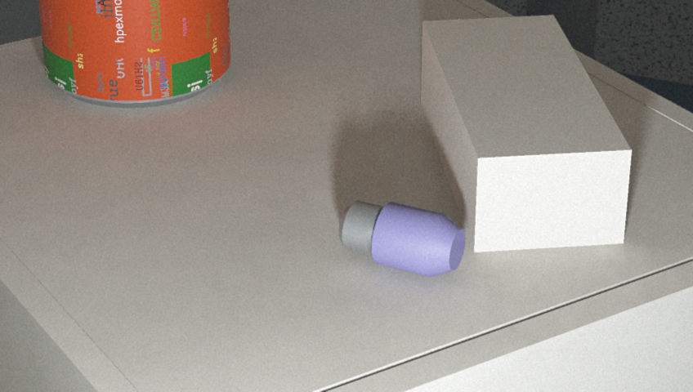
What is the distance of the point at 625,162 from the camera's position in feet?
1.848

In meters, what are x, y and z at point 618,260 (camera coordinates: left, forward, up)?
(-0.089, 0.568, -0.021)

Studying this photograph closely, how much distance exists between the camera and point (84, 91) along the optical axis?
2.184 feet

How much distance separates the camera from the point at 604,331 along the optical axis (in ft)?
1.765

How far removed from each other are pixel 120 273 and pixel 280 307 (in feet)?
0.185

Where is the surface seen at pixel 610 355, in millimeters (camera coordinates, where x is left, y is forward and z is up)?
(-83, 544, -50)

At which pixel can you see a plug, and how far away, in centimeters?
(403, 237), 54.9 centimeters

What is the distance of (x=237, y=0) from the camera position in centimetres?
76.6

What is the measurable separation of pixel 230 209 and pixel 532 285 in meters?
0.111

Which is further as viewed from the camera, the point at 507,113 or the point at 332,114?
the point at 332,114

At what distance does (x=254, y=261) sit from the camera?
1.861ft

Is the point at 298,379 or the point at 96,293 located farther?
the point at 96,293

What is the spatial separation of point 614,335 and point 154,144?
0.636ft

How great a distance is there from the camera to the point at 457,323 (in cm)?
53.4

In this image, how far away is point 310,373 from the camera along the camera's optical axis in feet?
1.675

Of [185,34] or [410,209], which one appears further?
[185,34]

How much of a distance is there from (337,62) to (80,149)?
12.2 centimetres

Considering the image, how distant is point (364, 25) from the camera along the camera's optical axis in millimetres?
741
